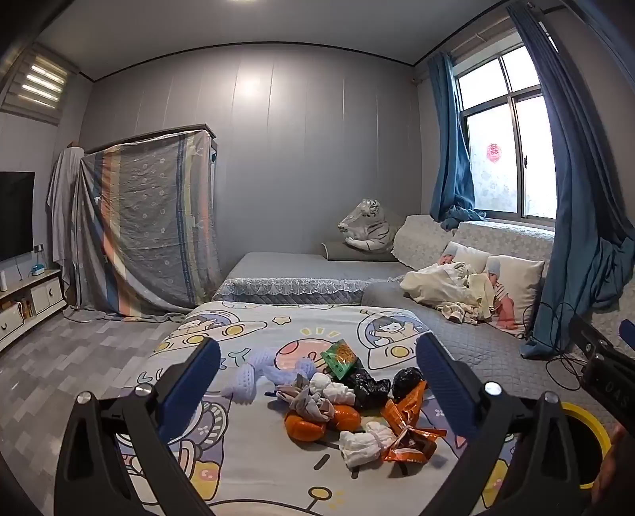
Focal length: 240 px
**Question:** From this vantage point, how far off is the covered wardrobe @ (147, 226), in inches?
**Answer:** 67.2 inches

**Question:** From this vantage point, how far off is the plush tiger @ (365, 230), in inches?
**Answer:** 93.0 inches

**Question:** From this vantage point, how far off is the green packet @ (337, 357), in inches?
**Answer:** 18.4 inches

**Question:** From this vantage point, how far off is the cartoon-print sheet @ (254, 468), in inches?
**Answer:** 9.1 inches

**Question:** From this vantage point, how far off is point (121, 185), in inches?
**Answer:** 61.5 inches

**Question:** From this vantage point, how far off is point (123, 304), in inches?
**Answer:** 69.9 inches

